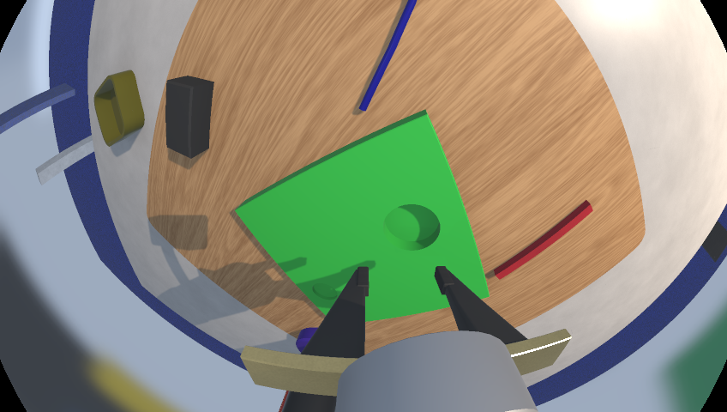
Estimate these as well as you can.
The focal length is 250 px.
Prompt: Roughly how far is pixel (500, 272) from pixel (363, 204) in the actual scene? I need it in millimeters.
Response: 128

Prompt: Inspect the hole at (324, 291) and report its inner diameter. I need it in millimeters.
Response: 24

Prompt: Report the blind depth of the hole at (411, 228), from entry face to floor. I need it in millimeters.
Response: 10

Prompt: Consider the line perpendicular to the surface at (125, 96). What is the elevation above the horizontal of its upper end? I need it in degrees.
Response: 0

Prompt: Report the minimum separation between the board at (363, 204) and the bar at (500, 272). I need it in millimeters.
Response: 9

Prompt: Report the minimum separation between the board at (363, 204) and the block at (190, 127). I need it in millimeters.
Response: 55

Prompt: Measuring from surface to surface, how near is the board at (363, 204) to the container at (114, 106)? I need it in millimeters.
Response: 152

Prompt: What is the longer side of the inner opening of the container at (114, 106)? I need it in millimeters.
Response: 70

